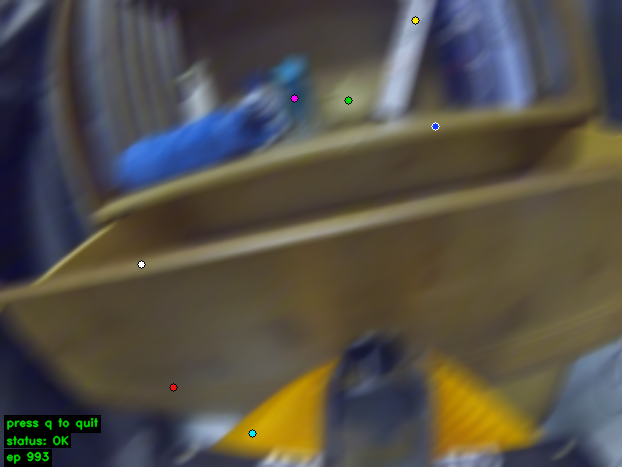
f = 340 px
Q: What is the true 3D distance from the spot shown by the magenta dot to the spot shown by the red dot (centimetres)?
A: About 48.2 centimetres apart.
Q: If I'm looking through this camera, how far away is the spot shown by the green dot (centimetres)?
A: Roughly 47.8 centimetres from the viewpoint.
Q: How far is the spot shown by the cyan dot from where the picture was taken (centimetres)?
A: About 8.8 centimetres from the camera.
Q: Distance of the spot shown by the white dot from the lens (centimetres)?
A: Approximately 14.8 centimetres.
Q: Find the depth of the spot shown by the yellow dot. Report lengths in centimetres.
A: Roughly 36.3 centimetres.
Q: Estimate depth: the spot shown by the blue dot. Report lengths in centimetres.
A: The depth is 26.1 centimetres.
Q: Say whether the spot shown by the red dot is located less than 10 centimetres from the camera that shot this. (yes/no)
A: no
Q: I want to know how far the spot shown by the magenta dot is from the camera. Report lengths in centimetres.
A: Approximately 50.5 centimetres.
